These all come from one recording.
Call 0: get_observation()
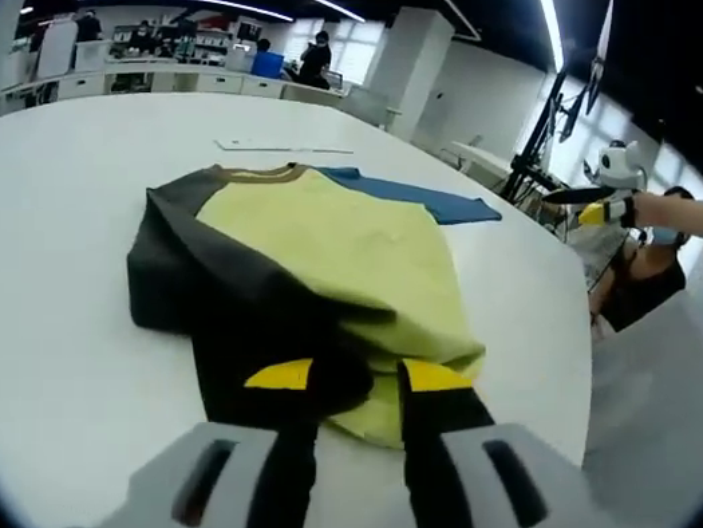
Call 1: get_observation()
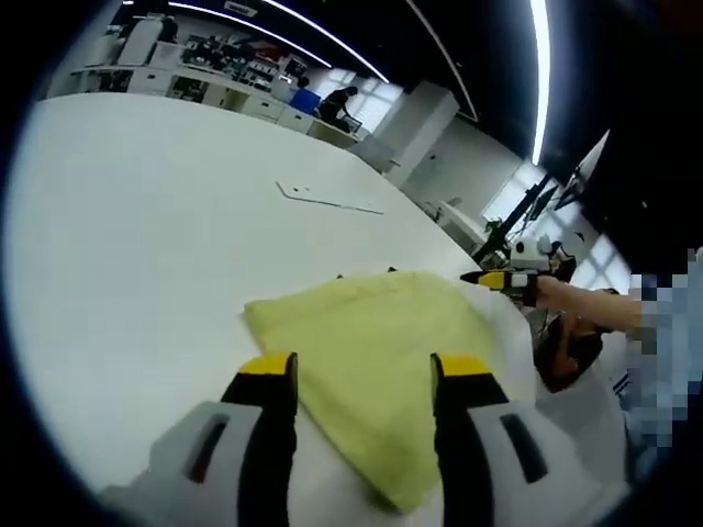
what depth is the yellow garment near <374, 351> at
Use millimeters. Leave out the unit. 209
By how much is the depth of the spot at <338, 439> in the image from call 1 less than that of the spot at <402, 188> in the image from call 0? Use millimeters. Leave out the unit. 345
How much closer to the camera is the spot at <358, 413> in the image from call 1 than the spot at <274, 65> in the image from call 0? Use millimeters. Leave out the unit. 1891
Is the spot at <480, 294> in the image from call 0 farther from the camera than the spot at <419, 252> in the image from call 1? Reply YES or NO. NO
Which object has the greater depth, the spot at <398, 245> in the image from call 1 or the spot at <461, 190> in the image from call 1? spot at <461, 190> in the image from call 1
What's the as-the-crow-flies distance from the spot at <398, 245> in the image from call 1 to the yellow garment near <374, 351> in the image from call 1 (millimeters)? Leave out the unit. 303
